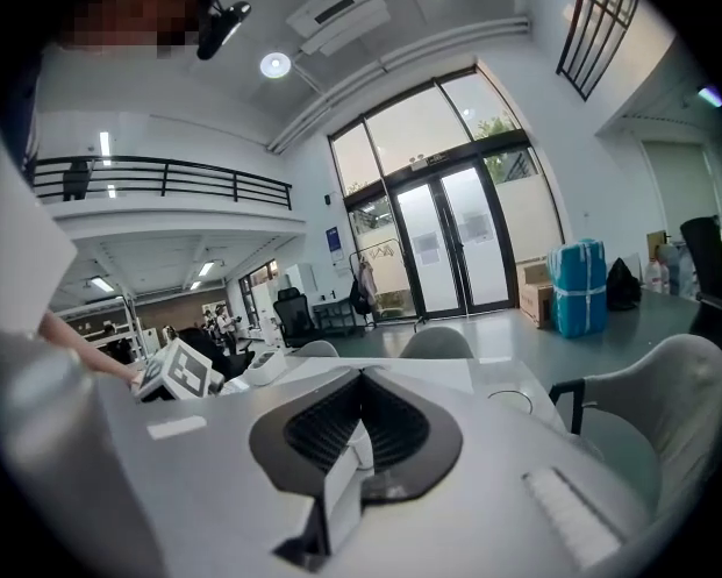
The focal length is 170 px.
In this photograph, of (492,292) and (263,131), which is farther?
(263,131)

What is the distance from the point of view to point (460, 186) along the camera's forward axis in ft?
6.879

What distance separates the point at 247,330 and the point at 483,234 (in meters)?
6.351

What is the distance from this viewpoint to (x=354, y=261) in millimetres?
3066

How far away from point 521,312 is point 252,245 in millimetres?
5222

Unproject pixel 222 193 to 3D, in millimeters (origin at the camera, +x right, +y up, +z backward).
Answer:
(-2246, 1518, -2189)

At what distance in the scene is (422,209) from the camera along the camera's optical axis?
2.465m

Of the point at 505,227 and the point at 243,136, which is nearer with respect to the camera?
the point at 505,227

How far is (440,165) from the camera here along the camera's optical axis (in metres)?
2.120

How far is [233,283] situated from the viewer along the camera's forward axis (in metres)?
4.998

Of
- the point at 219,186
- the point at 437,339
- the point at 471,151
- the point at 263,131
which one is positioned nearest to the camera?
the point at 437,339

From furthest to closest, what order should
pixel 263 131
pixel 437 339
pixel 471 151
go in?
pixel 263 131, pixel 471 151, pixel 437 339

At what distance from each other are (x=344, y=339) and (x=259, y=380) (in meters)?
2.373

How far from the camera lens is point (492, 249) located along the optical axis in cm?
208.0

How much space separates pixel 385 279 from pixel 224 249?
360.2 cm

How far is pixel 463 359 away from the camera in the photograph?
47.0cm

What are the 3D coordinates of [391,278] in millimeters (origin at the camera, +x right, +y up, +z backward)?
(509, 175, -2915)

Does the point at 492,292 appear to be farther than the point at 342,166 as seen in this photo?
No

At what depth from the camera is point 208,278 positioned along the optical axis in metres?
4.596

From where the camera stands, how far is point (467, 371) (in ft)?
1.349

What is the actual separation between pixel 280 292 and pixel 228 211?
1.481m

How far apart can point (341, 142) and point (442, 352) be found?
397.5 centimetres

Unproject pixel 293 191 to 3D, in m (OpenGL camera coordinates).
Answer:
(-1.447, 2.072, -3.310)
